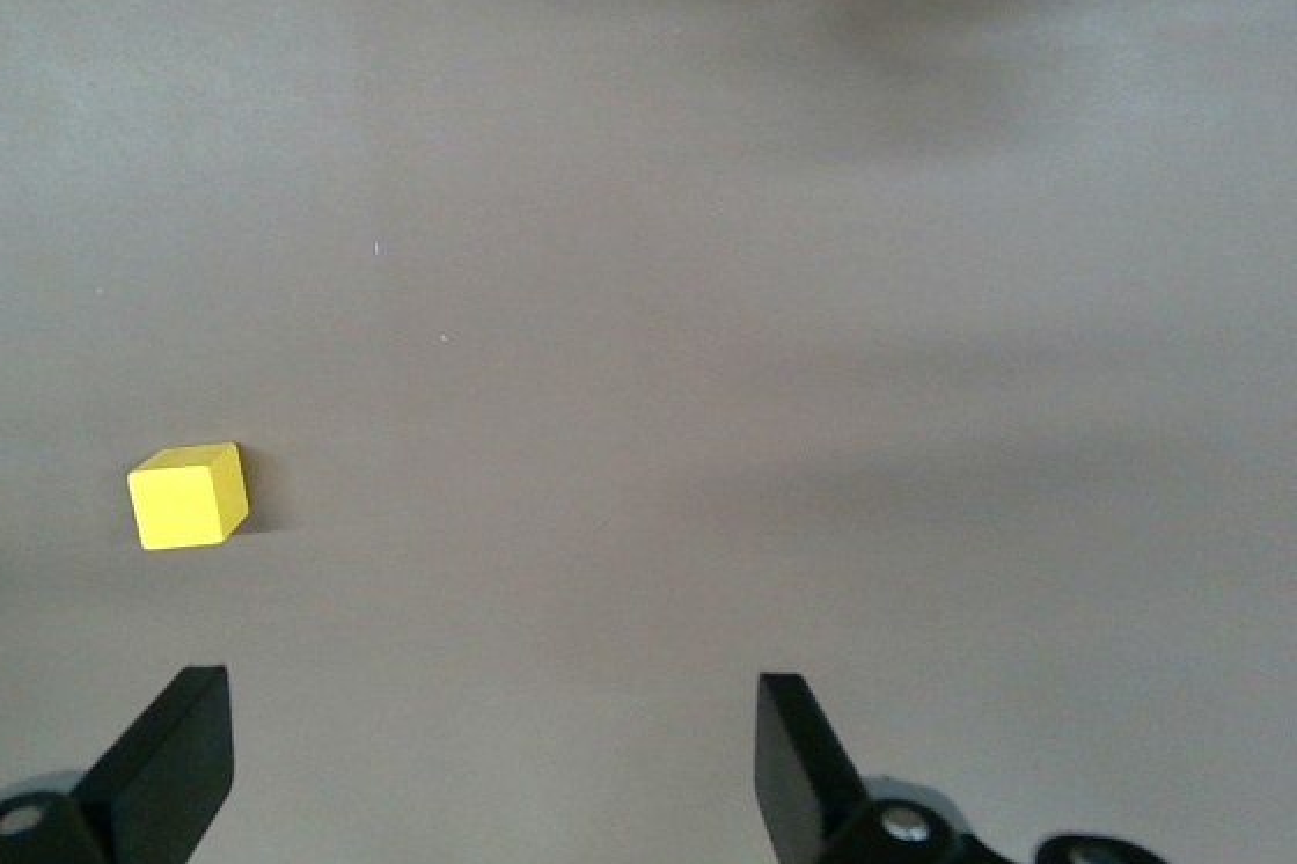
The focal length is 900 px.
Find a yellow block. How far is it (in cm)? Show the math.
Pixel: (188, 492)
Endpoints: (132, 506), (244, 487)
Apparent size = sqrt((244 - 132)^2 + (506 - 487)^2) = 114 px
True size ≈ 6.4 cm
Depth = focal length * true size / apparent size = 900 * 6.4 / 114 = 50.5 cm
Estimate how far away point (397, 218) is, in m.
0.538
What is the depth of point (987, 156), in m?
0.530
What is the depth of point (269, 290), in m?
0.547
